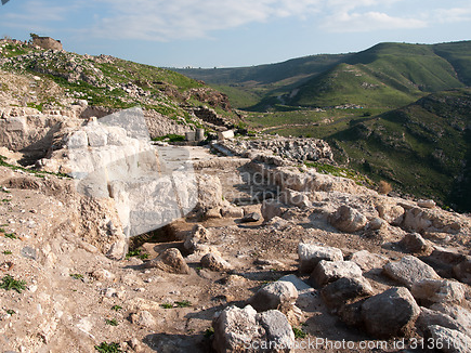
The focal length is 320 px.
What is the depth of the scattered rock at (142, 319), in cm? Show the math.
Opposite edges: (128, 318), (155, 318)
Actual size ≈ 31.5 cm
Size in pixels = 155 - 128 = 27 px
Depth = focal length * actual size / size in pixels = 320 * 31.5 / 27 = 373.3 cm
